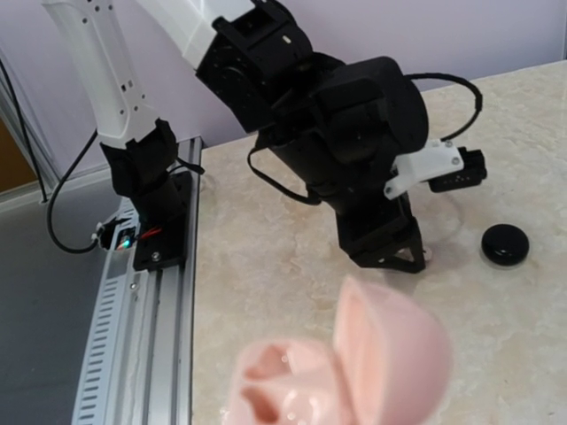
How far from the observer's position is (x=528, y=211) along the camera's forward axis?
18.72 inches

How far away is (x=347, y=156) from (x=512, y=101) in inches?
18.51

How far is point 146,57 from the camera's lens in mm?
705

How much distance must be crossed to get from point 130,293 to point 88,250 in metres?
0.128

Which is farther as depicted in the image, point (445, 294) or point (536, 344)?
point (445, 294)

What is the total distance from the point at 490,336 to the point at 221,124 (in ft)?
1.897

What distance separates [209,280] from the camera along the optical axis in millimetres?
519

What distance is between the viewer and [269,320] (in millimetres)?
453

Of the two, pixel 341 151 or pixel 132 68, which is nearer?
pixel 341 151

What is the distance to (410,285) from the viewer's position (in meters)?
0.443

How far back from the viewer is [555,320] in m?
0.367

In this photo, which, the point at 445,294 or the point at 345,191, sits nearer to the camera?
the point at 345,191

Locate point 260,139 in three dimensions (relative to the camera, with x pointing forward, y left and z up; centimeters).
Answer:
(37.1, 1.6, 6.1)

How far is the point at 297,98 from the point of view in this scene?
332mm

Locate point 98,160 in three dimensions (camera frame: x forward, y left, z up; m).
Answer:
(0.799, 0.333, 0.096)

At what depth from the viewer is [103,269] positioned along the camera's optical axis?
0.579 metres

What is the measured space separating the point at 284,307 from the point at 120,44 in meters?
0.331
